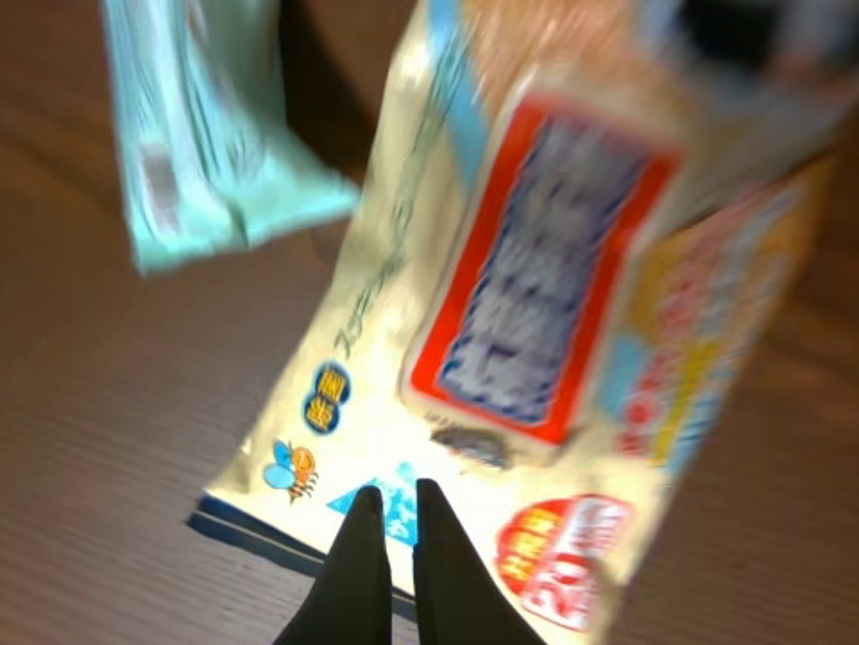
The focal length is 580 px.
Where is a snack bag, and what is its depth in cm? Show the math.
Pixel: (577, 242)
Edges: (367, 180), (749, 348)
Apparent size = sqrt((749 - 367)^2 + (348 - 180)^2) = 417 px
Physical size ≈ 13.1 cm
Depth = focal length * physical size / apparent size = 580 * 13.1 / 417 = 18.2 cm
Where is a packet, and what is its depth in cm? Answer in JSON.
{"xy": [228, 181], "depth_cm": 16.1}
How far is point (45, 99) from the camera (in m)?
0.205
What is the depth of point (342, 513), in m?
0.202
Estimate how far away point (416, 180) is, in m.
0.177
